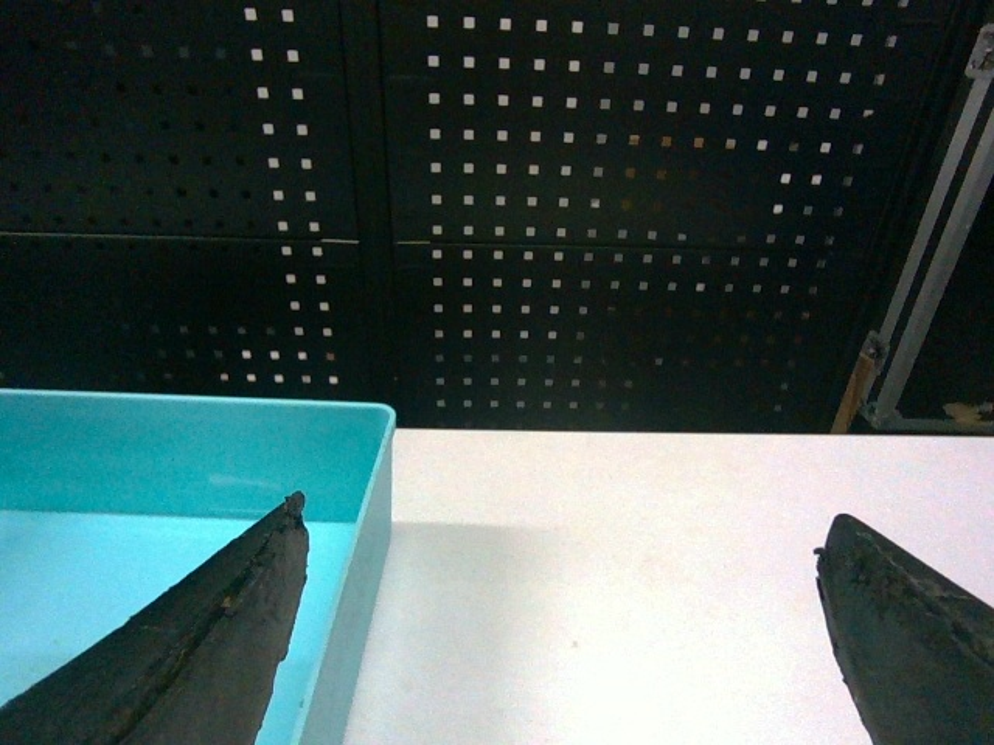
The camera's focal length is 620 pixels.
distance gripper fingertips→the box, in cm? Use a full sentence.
The distance from the fingertips to the box is 43.3cm.
